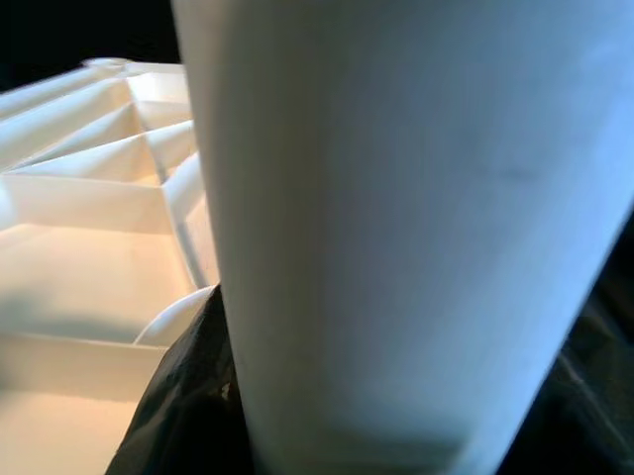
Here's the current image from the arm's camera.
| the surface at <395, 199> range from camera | 45 mm |
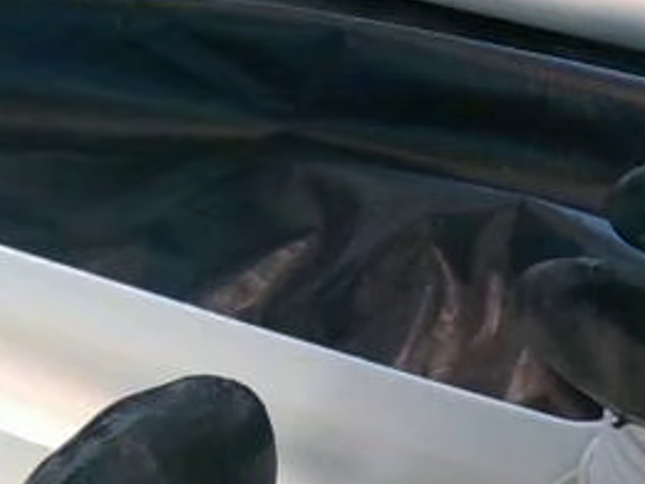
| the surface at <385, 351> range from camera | 260 mm |
